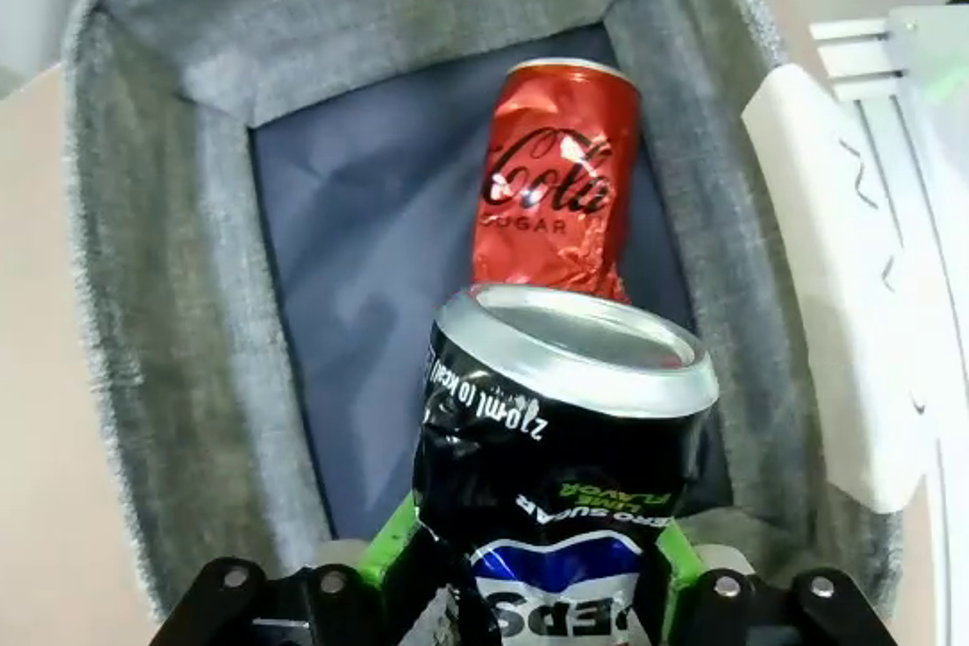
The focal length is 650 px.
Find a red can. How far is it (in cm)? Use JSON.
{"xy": [552, 173], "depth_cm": 20.6}
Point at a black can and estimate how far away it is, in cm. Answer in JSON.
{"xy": [561, 461], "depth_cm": 10.5}
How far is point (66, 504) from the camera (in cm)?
30.7
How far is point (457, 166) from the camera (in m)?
0.26
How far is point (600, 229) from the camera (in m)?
0.20
